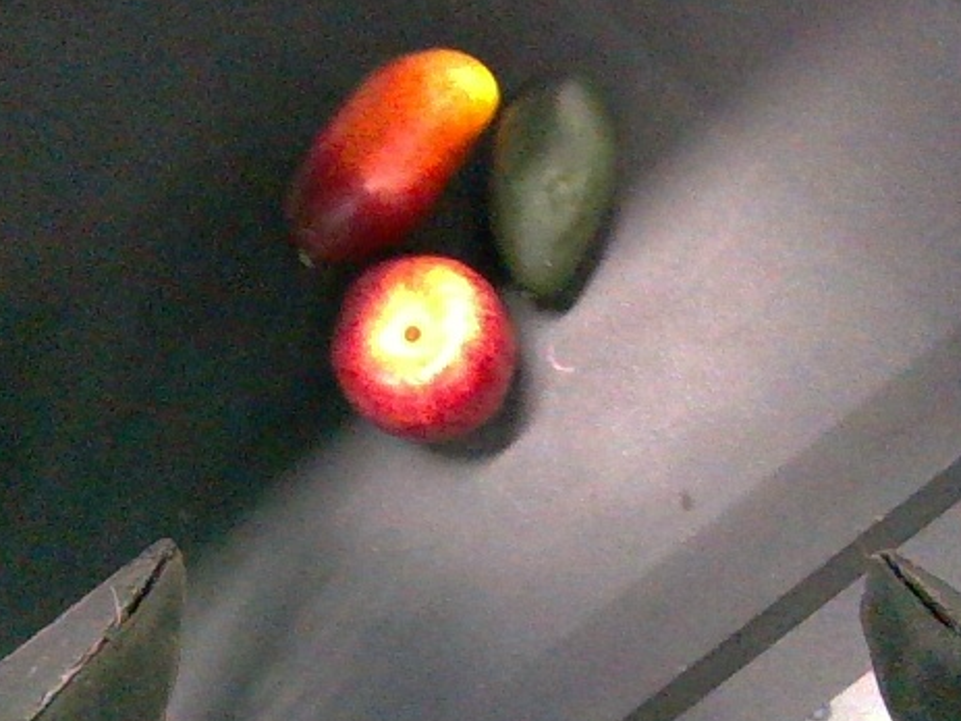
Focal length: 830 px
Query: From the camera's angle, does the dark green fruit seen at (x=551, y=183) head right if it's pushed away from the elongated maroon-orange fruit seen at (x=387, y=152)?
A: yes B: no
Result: A
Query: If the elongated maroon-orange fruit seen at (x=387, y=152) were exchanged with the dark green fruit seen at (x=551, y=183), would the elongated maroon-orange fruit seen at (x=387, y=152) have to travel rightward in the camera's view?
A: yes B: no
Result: A
